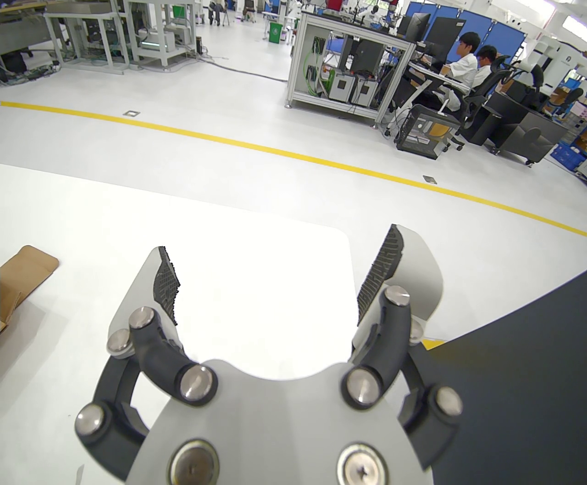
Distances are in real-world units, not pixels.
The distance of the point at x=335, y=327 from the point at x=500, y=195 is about 9.5 ft.
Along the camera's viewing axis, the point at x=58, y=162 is 4.9 ft out.
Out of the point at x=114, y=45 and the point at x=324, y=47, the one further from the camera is the point at x=114, y=45.
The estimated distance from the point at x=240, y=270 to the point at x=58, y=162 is 6.6 ft.
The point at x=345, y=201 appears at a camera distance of 5.3 ft.
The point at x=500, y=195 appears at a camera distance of 6.9 ft.
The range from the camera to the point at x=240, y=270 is 1.2 ft.
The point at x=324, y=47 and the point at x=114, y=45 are 9.9 ft apart.
